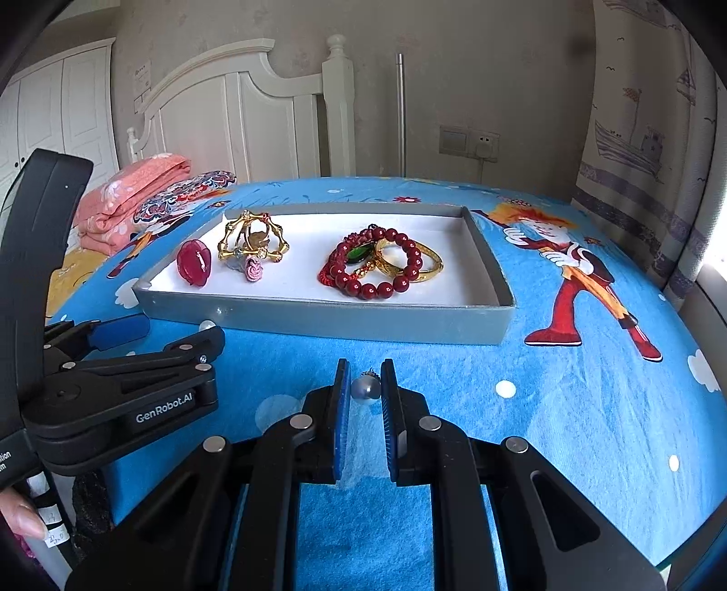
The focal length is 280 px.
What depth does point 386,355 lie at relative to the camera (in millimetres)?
168

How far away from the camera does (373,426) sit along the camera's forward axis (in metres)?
0.131

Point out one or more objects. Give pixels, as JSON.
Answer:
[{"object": "ship-print curtain", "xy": [644, 150]}, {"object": "white wardrobe", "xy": [68, 105]}]

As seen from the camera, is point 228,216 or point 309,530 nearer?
point 309,530

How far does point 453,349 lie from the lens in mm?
169

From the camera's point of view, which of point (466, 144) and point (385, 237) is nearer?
point (385, 237)

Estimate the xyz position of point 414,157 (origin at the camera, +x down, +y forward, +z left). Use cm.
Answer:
(-43.7, 76.9, -14.8)

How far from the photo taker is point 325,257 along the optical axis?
257 millimetres

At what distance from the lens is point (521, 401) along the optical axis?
0.436 ft

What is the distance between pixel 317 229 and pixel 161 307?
0.594 ft

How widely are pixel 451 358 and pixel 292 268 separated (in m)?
0.158

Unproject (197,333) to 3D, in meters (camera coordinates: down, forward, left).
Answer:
(0.019, 0.143, 0.098)

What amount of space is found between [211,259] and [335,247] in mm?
138

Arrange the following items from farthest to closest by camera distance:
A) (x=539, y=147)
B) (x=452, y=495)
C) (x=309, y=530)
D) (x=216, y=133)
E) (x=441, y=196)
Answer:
(x=216, y=133)
(x=539, y=147)
(x=441, y=196)
(x=309, y=530)
(x=452, y=495)

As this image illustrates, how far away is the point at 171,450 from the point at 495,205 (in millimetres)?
481

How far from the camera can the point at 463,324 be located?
15.7cm

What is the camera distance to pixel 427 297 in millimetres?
207

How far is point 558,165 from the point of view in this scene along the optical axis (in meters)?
0.604
